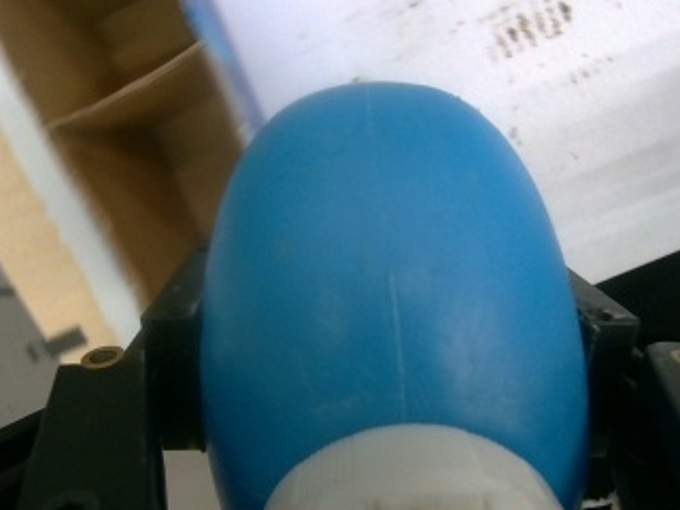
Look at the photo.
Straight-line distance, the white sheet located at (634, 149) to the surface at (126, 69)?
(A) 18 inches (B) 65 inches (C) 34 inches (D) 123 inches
A
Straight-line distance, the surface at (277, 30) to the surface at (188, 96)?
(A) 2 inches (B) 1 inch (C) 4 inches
C
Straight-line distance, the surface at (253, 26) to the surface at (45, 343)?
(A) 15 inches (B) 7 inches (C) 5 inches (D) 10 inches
A
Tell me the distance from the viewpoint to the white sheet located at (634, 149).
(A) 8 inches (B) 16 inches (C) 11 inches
B
